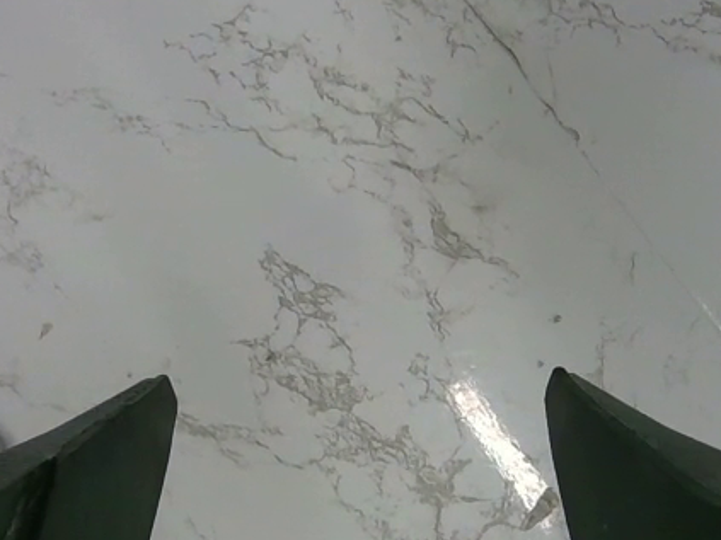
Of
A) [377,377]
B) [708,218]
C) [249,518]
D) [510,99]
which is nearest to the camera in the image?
[708,218]

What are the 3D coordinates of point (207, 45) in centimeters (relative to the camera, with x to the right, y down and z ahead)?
(-7.9, -11.6, 35.3)

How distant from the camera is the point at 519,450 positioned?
0.315 metres

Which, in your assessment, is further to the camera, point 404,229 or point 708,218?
point 404,229

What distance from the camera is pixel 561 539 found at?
12.27 inches

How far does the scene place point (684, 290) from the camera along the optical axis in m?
0.291

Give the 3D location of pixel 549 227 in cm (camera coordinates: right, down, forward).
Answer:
(8.7, -1.9, 30.7)

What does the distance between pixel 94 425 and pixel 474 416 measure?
23.8 cm

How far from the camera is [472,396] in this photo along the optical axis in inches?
12.62

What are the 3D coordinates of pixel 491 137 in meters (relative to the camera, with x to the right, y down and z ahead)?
(0.061, -0.061, 0.313)

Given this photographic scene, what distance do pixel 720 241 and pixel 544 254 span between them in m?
0.074

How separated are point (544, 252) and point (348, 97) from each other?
0.121 meters

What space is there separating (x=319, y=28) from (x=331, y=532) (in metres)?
0.258

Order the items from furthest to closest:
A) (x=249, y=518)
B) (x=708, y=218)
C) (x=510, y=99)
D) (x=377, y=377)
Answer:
1. (x=249, y=518)
2. (x=377, y=377)
3. (x=510, y=99)
4. (x=708, y=218)

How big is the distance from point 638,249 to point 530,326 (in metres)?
0.058

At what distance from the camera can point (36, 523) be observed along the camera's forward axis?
0.086m

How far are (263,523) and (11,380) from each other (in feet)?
0.592

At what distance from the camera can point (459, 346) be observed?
0.322m

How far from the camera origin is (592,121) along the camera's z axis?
299 millimetres

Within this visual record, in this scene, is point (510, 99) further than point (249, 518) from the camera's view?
No

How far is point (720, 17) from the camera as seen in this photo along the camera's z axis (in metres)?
0.283

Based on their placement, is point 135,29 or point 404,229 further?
point 135,29

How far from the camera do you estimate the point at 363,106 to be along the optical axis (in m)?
0.330
